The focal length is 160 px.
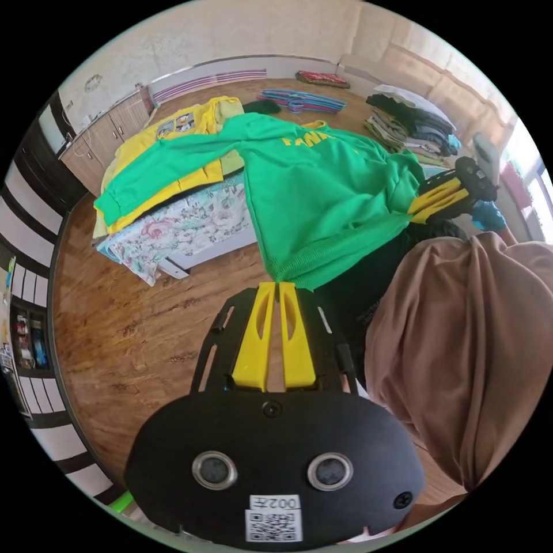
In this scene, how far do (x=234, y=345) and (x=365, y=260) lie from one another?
21.4 cm

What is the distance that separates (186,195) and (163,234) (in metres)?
0.15

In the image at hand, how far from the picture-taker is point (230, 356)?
0.07m

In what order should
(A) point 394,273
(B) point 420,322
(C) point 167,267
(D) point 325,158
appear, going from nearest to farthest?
(B) point 420,322
(A) point 394,273
(D) point 325,158
(C) point 167,267

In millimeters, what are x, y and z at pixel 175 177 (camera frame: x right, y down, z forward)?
(-248, -249, 296)

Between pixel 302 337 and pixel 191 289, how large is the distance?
85.1 cm

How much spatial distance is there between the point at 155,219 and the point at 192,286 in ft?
1.62

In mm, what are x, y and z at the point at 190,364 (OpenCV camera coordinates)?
(-442, 419, 680)

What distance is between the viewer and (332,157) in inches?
14.19

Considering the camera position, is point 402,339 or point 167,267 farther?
point 167,267

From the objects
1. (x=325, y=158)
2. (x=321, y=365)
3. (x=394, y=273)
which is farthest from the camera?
(x=325, y=158)

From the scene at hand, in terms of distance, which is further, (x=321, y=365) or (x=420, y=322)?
(x=420, y=322)

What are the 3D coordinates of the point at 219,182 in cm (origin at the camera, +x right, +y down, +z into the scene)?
(-14.9, -24.9, 35.3)

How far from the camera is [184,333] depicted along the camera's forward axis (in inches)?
28.39

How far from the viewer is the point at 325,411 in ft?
0.14

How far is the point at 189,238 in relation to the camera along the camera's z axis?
19.42 inches

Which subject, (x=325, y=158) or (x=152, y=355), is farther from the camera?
(x=152, y=355)

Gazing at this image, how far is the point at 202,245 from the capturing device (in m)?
0.56

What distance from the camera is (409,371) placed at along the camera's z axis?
134 mm

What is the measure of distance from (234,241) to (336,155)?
0.52m

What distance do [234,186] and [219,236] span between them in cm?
22.3

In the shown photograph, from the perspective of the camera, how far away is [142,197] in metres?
0.28

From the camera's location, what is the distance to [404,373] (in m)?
0.14
